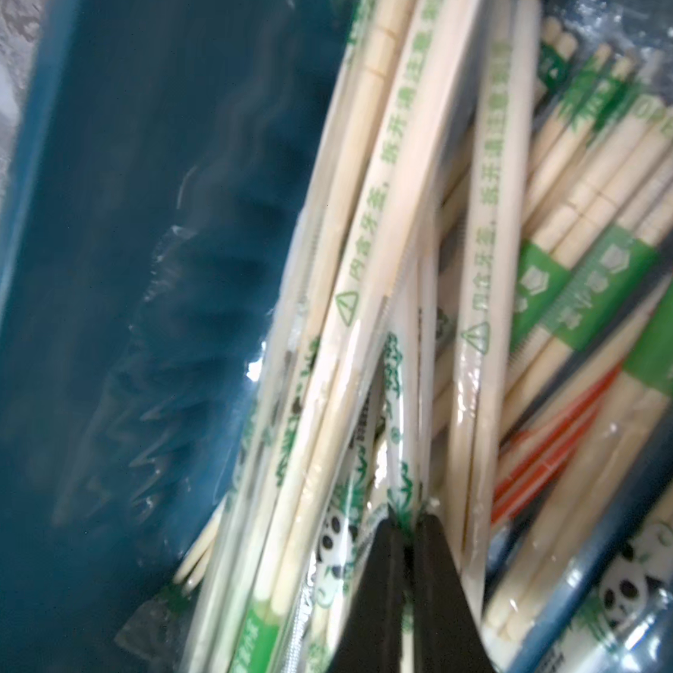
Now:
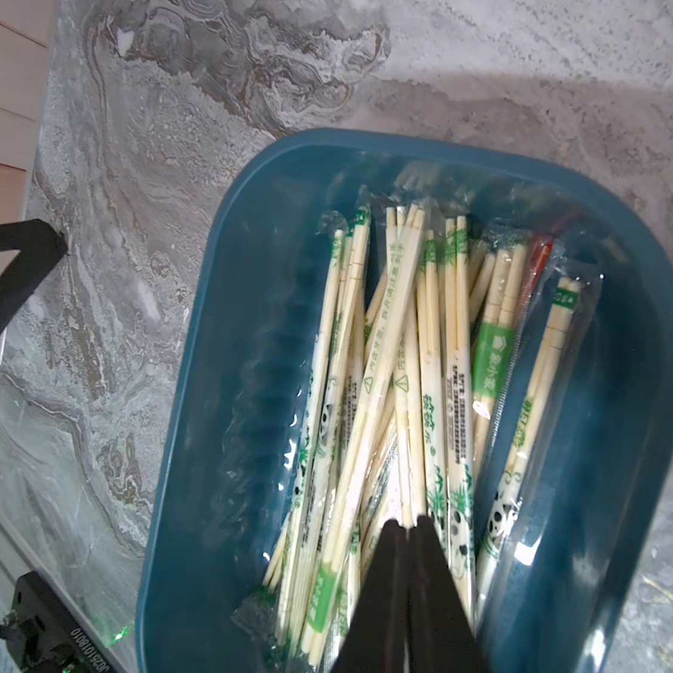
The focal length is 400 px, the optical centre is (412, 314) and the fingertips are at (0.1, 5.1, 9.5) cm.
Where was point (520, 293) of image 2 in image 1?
out of view
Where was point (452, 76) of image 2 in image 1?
out of view
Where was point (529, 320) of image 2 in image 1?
out of view
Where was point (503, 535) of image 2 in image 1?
[636, 623]
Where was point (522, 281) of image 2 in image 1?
out of view
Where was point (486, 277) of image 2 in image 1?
out of view
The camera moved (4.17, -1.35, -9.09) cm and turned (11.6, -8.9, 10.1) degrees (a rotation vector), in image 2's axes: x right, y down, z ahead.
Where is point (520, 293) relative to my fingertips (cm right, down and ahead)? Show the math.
Same point in image 1: out of view, so can't triangulate
Depth ≈ 15.7 cm
Right of the camera = (x − centre x) × depth ÷ focal length = (520 − 412) × 15.7 ÷ 400 = 4.2 cm
Down from the camera = (y − centre y) × depth ÷ focal length = (293 − 314) × 15.7 ÷ 400 = -0.8 cm
From the fingertips = (right, down, depth) − fingertips = (4.2, -0.8, 15.7) − (0.1, 5.1, 9.5) = (4.1, -5.9, 6.2) cm
Between the fingers? no
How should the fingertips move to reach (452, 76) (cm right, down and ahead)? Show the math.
Same point in image 1: out of view, so can't triangulate
Depth ≈ 18.6 cm
Right of the camera ≈ 1.9 cm
Down from the camera ≈ -10.3 cm
From the fingertips = (right, down, depth) − fingertips = (1.9, -10.3, 18.6) − (0.1, 5.1, 9.5) = (1.8, -15.4, 9.1) cm
Between the fingers? no
